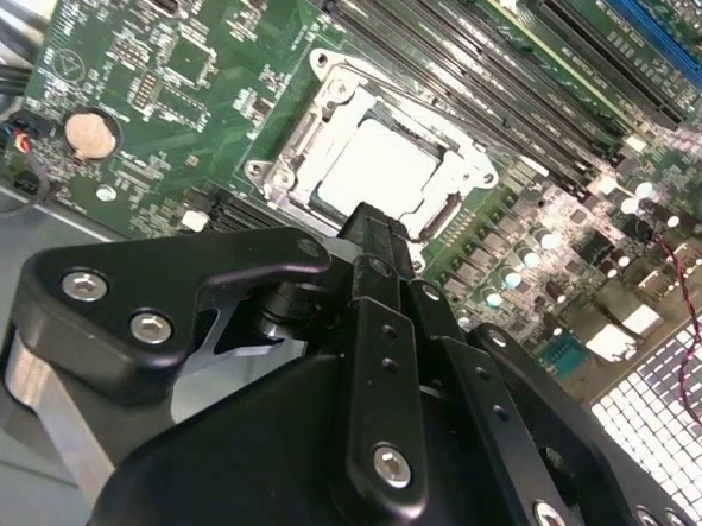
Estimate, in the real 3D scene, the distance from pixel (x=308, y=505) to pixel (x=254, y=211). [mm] 174 millimeters
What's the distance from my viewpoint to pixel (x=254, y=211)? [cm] 22.2 centimeters
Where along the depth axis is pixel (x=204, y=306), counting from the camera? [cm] 8.8 centimeters
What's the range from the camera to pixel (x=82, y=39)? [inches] 7.3 inches
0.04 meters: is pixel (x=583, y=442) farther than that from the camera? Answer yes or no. Yes
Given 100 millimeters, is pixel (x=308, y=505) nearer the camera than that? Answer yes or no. Yes
